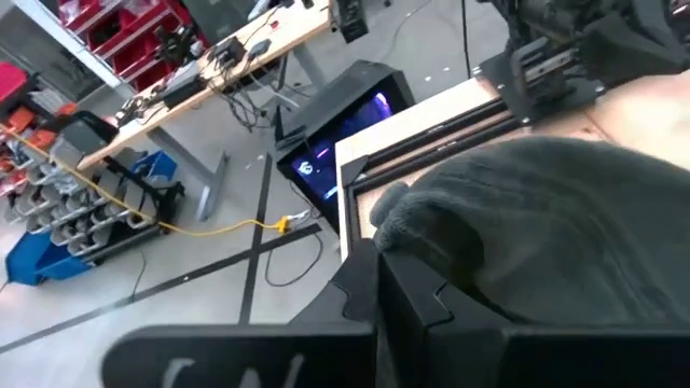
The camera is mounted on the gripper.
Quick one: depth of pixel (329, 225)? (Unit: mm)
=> 1589 millimeters.
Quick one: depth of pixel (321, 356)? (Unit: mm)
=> 35 millimeters.
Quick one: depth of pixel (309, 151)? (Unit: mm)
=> 1245 millimeters.
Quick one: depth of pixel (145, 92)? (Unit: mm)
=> 2255 millimeters.
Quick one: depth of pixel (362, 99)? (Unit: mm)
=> 1234 millimeters.
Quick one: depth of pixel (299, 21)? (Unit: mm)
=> 1727 millimeters.
